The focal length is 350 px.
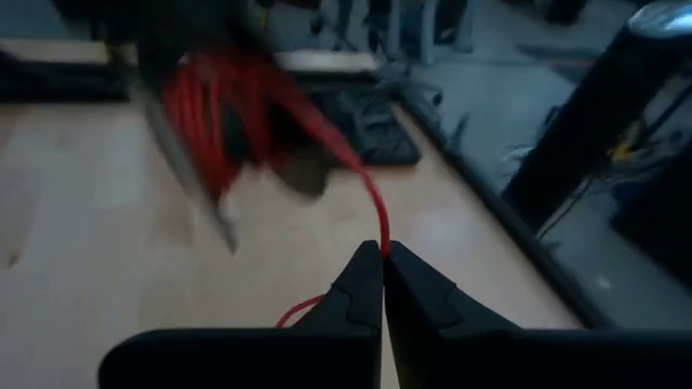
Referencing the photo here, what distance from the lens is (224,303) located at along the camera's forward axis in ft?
0.95

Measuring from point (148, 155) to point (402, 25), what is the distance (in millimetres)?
1794

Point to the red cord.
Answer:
(383,219)

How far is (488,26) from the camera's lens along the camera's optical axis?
4.30 m

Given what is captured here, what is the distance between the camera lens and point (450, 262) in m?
0.38

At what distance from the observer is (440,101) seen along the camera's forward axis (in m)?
2.43

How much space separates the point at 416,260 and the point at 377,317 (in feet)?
0.10

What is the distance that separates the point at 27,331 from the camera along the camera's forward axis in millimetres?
246

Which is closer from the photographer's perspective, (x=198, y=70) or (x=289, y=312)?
(x=198, y=70)

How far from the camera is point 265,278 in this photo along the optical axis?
0.32m

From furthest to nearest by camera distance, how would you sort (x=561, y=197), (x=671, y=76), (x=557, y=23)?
(x=557, y=23) > (x=561, y=197) > (x=671, y=76)

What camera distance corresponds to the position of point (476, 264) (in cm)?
38.1

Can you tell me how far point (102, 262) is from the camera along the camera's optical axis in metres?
0.29

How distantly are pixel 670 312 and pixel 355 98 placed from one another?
1.75m

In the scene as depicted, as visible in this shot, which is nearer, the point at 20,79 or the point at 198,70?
the point at 198,70

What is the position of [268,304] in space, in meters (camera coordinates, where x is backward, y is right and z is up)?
(-0.298, -0.069, -0.092)

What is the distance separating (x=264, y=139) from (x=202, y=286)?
0.23 m

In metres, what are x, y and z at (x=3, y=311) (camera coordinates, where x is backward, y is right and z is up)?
(-0.252, -0.250, -0.083)
